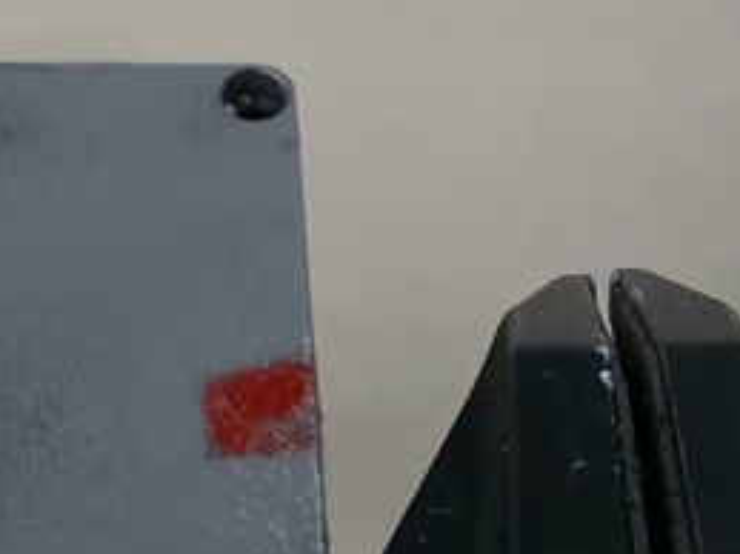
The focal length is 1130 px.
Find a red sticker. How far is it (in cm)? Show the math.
Pixel: (264, 406)
Edge pixels: (204, 408), (315, 408)
Size in pixels = 315 − 204 = 111 px
Actual size ≈ 1.1 cm
Distance = focal length × actual size ÷ size in pixels = 1130 × 1.1 ÷ 111 = 11.2 cm
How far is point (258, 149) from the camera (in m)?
0.13
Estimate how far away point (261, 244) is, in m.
0.12
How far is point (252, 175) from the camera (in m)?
0.12
